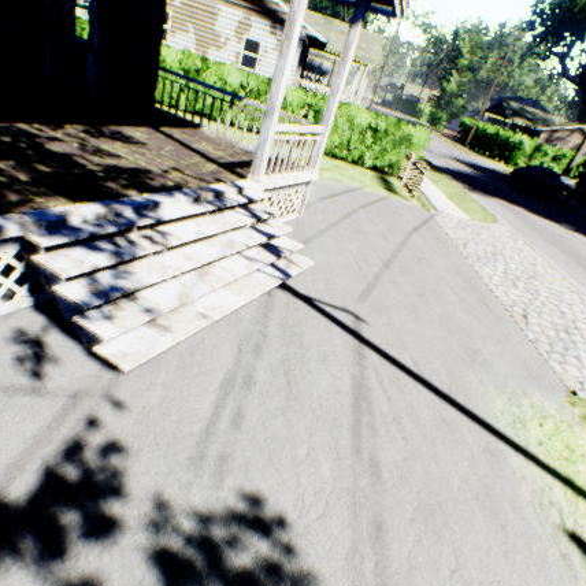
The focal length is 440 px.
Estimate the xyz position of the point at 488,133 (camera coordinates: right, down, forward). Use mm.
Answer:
(22818, -18562, 52922)

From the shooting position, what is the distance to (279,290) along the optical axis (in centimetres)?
701

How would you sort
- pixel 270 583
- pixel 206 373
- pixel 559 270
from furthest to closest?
pixel 559 270, pixel 206 373, pixel 270 583

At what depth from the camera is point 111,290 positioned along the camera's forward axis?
15.0 feet

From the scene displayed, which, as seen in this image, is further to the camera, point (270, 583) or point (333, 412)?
point (333, 412)

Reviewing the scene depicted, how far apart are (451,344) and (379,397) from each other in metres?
2.40

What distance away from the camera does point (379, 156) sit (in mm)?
19117

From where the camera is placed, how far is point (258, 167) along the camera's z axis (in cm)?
803

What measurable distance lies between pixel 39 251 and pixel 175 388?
1.96 meters

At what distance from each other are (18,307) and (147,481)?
2670mm

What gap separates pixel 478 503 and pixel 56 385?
420 centimetres

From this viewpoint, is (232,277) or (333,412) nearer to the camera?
(333,412)

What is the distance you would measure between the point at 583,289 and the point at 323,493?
38.5ft

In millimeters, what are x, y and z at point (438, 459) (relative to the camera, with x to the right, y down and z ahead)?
(1554, 1779, 4617)

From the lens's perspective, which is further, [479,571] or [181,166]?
[181,166]

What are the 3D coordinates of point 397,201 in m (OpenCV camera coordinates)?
(3.67, -3.16, 15.66)

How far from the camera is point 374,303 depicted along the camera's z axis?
764 cm

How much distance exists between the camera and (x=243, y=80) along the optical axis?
717 inches

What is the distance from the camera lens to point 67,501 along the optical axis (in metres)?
3.07

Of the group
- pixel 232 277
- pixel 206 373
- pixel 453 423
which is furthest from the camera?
pixel 232 277

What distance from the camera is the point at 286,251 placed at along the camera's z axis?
7.51 meters

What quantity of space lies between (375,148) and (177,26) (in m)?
13.8

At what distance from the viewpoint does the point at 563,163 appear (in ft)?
198
